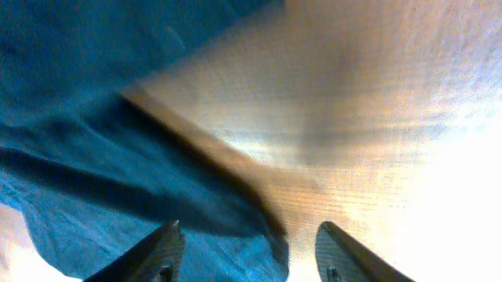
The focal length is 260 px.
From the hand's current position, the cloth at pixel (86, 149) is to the left.
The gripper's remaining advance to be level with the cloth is 0.09m.
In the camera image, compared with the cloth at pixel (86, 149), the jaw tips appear lower.
